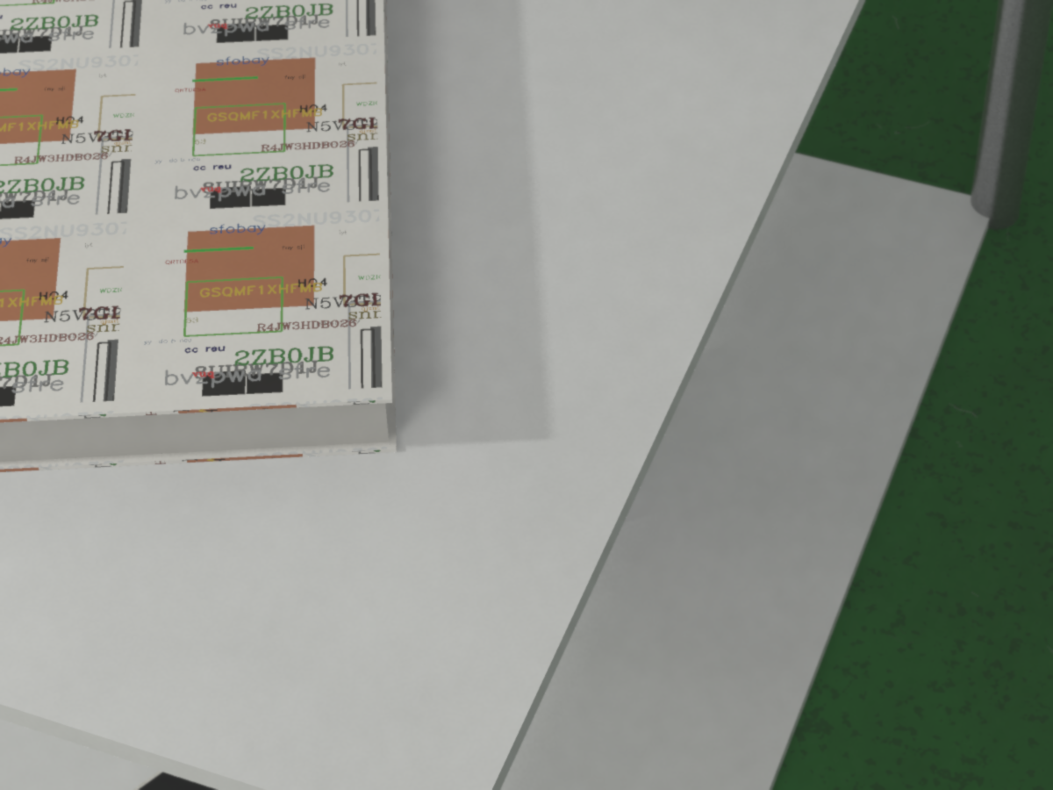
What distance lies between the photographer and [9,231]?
1.916 ft

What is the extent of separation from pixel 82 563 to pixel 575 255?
0.429 feet

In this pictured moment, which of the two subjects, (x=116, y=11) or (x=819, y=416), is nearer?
(x=116, y=11)

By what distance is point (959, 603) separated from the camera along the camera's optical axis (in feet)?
3.022

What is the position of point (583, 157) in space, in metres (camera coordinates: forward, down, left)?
(0.619, -0.054, -0.013)

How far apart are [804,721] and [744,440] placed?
4.66 inches

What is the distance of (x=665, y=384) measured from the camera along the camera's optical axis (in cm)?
57.3

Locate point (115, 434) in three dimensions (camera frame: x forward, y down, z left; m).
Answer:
(0.556, 0.008, 0.084)

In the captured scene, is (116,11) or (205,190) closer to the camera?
(205,190)

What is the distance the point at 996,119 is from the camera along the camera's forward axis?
1000mm

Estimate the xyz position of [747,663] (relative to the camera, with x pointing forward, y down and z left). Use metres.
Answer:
(0.900, 0.089, -0.073)

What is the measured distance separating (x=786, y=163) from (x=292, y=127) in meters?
0.113

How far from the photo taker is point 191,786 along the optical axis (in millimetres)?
862

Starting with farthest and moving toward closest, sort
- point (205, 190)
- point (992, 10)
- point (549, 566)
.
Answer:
point (992, 10) > point (205, 190) > point (549, 566)

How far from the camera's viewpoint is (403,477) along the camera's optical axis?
0.557 metres

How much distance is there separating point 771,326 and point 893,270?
5.5 cm

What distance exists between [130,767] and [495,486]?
359 millimetres

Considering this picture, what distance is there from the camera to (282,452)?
56.1cm

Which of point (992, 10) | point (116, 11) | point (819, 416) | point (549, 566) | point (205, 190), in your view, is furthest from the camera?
point (992, 10)

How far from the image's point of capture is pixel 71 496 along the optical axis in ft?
1.823

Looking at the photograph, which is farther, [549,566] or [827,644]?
[827,644]

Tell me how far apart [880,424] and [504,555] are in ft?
1.461

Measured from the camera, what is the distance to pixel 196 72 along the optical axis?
617 millimetres
